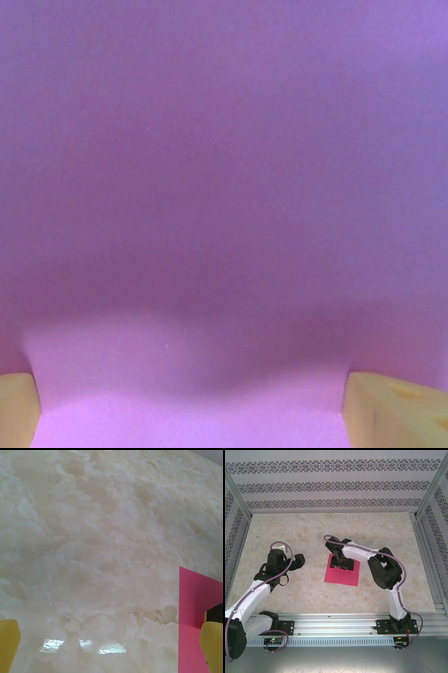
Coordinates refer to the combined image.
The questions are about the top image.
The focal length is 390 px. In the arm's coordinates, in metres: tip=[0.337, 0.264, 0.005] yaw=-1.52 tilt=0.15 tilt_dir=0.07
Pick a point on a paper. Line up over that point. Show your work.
Paper: pixel (187, 179)
Going straight down, the gripper lands at: (189, 391)
Gap right in the image ≈ 0.000 m
Gap up in the image ≈ 0.051 m
Image right, in the arm's axes = (cos(yaw), sin(yaw)) = (cos(-1.52), sin(-1.52)) = (0.051, -0.999)
Image up, in the arm's axes = (-sin(yaw), cos(yaw)) = (0.999, 0.051)
Move = gap right × image right + gap up × image up = 0.000 × (0.051, -0.999) + 0.051 × (0.999, 0.051) = (0.051, 0.003) m
New position = tip + move = (0.337, 0.264) + (0.051, 0.003) = (0.388, 0.267) m
Length of the move = √(0.051² + 0.003²) = 0.051 m
Lined up before moving (within 0.02 m)? 0.051 ≥ 0.02, so no
